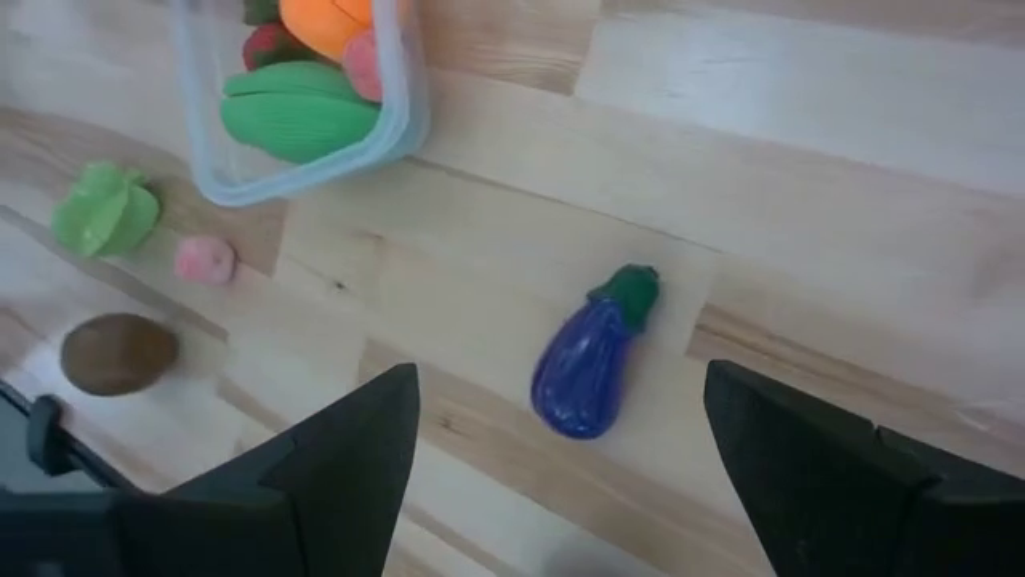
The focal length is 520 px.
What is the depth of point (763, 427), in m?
0.085
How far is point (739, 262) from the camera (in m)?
0.201
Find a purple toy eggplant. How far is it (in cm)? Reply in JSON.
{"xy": [578, 374], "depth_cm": 20.0}
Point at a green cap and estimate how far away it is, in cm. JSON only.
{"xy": [631, 287], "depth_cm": 20.0}
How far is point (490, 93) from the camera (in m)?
0.241
